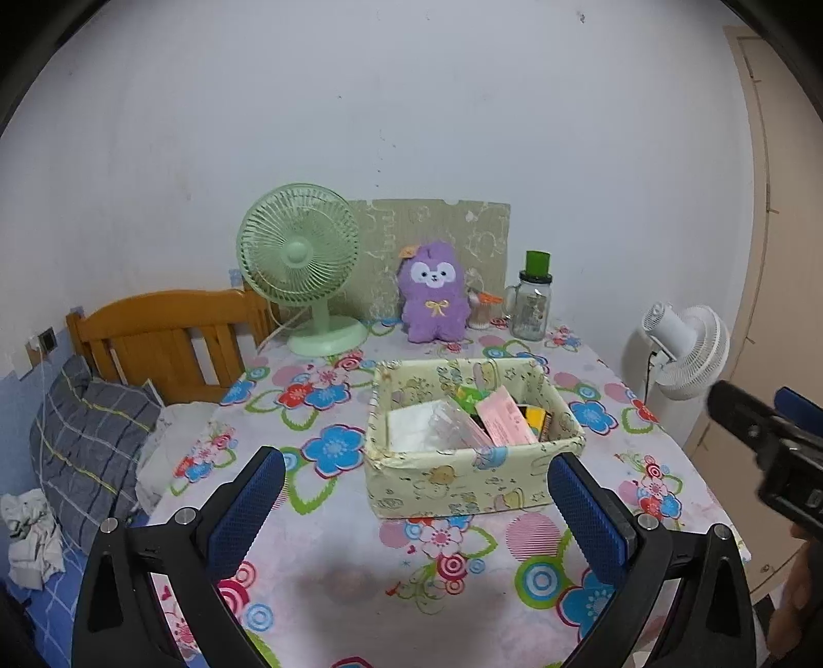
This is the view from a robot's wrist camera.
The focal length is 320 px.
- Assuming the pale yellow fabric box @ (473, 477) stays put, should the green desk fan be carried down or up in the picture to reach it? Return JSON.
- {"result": "down"}
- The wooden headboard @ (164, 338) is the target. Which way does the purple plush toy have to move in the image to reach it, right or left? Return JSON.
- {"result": "left"}
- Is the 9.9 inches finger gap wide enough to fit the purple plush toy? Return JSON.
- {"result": true}
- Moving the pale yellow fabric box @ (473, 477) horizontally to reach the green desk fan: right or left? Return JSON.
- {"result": "left"}
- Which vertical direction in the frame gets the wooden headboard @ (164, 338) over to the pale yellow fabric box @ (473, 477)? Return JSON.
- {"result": "down"}
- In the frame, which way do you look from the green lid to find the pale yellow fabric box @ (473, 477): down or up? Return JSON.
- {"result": "down"}
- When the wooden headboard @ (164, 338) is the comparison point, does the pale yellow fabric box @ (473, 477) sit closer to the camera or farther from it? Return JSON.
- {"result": "closer"}
